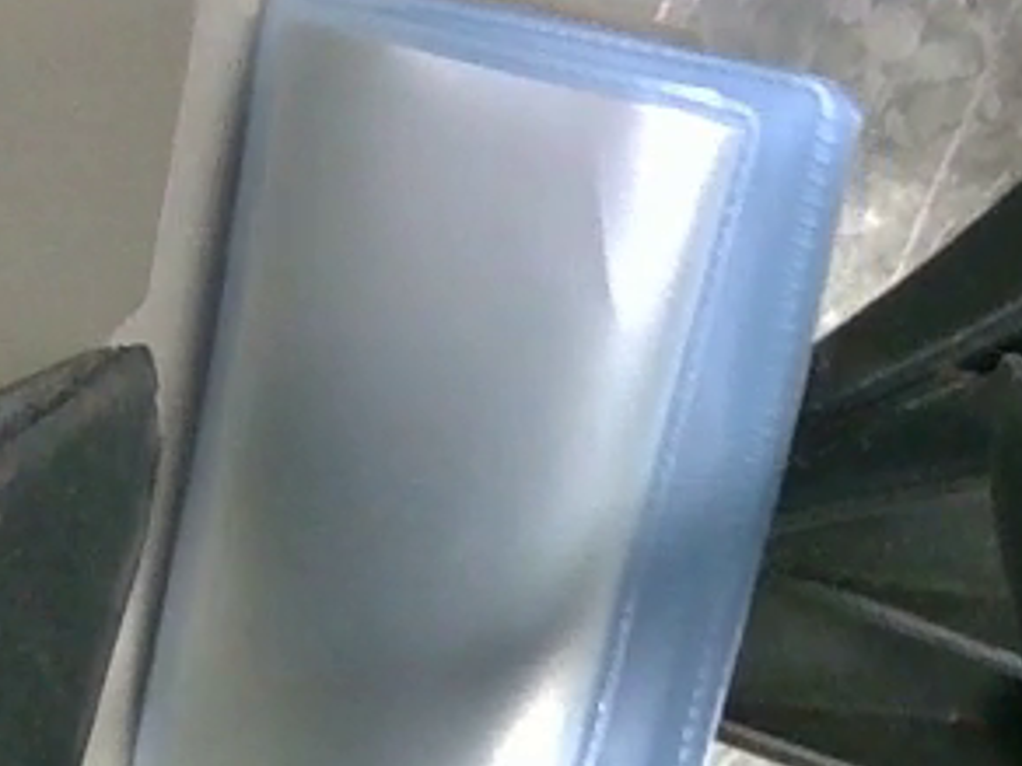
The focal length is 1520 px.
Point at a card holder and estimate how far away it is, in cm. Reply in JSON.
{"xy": [537, 201], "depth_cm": 14.4}
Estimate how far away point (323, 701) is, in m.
0.153
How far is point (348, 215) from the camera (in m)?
0.151
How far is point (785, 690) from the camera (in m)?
0.173
